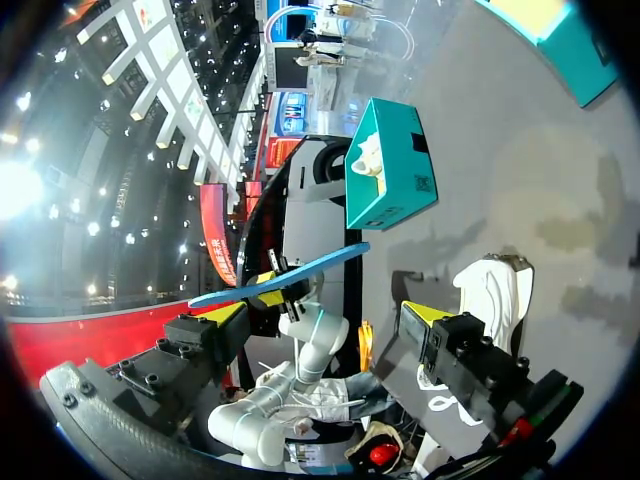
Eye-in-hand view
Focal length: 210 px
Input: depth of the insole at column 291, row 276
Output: I'd say 0.24 m.
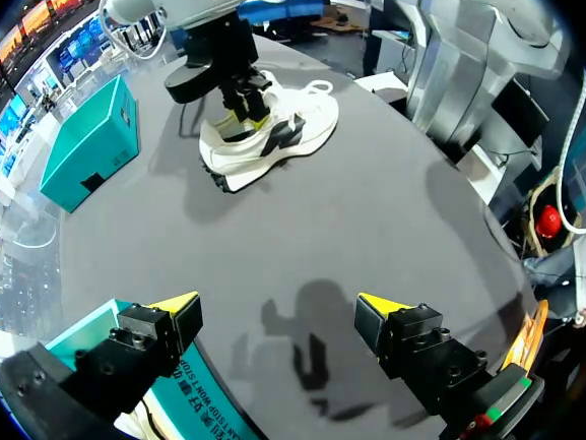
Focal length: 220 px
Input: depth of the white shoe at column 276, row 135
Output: I'd say 0.32 m.
